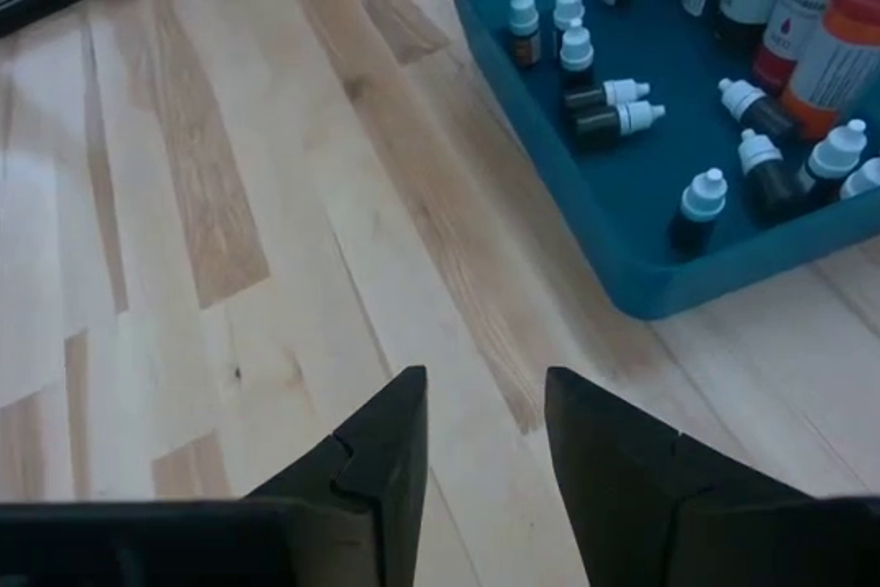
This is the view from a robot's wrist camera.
estimated width of the white bottle cap near [705, 192] = 2.2 cm.
the small white-capped bottle near [833, 161] / the orange bottle near [854, 43] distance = 5.1 cm.
the small white-capped bottle near [833, 161] - width = 1.9 cm.
